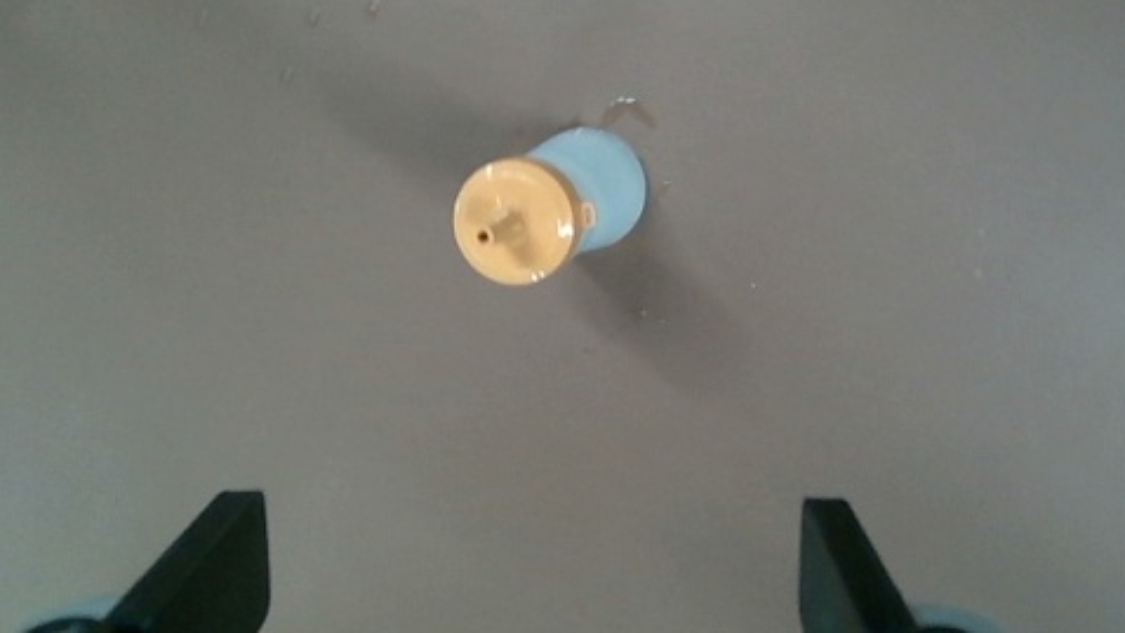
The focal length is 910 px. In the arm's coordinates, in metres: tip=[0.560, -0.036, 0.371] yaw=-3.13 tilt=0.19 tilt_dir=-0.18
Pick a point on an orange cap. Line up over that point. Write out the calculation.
Orange cap: at (516, 220)
Going straight down, the gripper lands at: (694, 235)
Offset right in the image ≈ -0.064 m
Offset up in the image ≈ 0.027 m
Image right, in the arm's axes = (cos(yaw), sin(yaw)) = (cos(-3.13), sin(-3.13)) = (-1.000, -0.012)
Image up, in the arm's axes = (-sin(yaw), cos(yaw)) = (0.012, -1.000)
Move = offset right × image right + offset up × image up = -0.064 × (-1.000, -0.012) + 0.027 × (0.012, -1.000) = (0.064, -0.026) m
Goal = tip + move = (0.560, -0.036) + (0.064, -0.026) = (0.624, -0.062) m
Length of the move = √(0.064² + (-0.026)²) = 0.069 m
Lined up before the move (within 0.02 m)? 0.069 ≥ 0.02, so no
